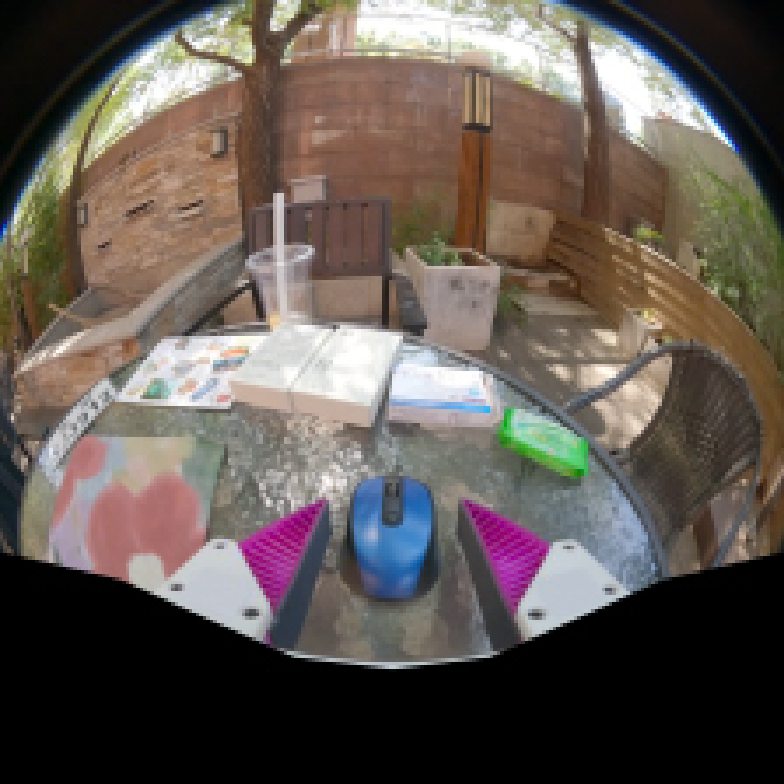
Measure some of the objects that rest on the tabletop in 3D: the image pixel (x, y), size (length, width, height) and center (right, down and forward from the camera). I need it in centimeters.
1. blue computer mouse: [390, 523], [7.9, 5.3, 3.8], [0.0, 9.0, 17.6] cm

